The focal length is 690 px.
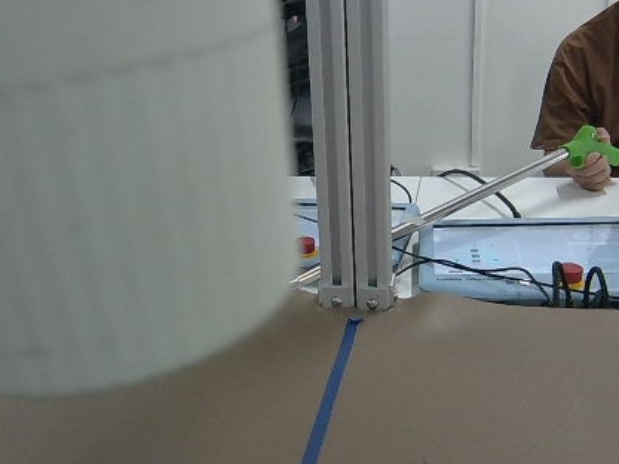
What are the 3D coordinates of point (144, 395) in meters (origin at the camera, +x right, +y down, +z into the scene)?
(-0.126, 0.125, 0.530)

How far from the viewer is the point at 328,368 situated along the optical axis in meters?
0.545

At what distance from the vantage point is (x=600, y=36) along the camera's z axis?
142.9 centimetres

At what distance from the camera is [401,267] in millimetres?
909

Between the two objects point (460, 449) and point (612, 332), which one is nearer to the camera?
point (460, 449)

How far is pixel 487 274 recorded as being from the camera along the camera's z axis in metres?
0.831

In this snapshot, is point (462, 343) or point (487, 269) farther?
point (487, 269)

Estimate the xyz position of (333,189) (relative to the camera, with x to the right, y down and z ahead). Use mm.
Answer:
(20, -37, 585)

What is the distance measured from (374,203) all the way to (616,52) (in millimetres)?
1073

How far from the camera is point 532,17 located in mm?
2285

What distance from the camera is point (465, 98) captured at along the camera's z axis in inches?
95.50

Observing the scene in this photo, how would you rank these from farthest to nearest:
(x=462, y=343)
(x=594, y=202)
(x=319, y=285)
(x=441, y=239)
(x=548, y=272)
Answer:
(x=594, y=202), (x=441, y=239), (x=548, y=272), (x=319, y=285), (x=462, y=343)

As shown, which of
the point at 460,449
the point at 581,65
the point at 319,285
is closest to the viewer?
the point at 460,449

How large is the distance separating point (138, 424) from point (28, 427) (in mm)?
81

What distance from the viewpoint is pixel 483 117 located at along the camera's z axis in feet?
8.018

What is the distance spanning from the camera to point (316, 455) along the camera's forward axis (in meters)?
0.453

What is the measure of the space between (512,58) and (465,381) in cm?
205.0

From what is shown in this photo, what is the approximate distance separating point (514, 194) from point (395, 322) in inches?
25.88

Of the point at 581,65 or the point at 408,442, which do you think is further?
the point at 581,65

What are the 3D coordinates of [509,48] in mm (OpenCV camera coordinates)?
(688, -633, 2338)

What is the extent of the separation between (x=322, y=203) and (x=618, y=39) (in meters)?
1.101

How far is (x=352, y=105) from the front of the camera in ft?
1.827

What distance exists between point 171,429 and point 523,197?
0.845m
